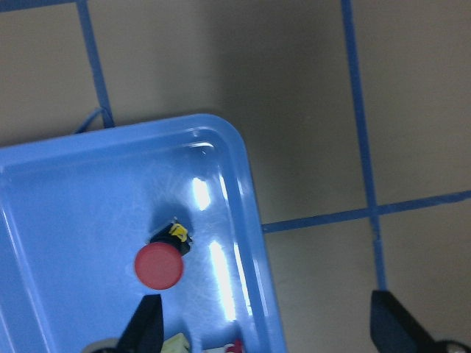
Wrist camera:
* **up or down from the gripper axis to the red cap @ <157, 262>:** Down.
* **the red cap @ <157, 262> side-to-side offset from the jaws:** 7.6 centimeters to the left.
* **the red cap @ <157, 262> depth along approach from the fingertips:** 10.7 centimeters.
